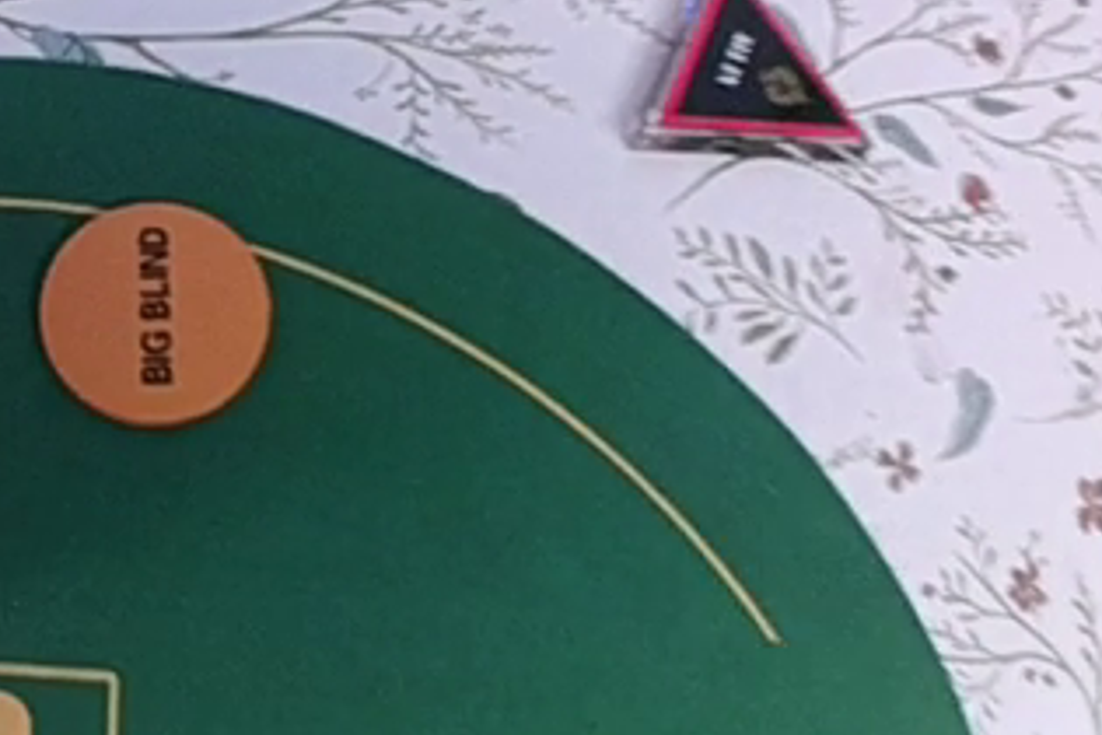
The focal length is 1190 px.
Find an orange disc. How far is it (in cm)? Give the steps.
Pixel: (152, 302)
Endpoints: (76, 235), (234, 393)
Span in the image = sqrt((234 - 76)^2 + (393 - 235)^2) = 223 px
Physical span ≈ 4.8 cm
Distance = focal length * physical span / span in the image = 1190 * 4.8 / 223 = 25.6 cm
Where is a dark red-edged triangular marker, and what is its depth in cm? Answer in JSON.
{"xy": [743, 82], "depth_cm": 29.1}
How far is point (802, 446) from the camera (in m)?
0.269
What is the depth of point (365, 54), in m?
0.283
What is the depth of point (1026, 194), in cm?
31.4
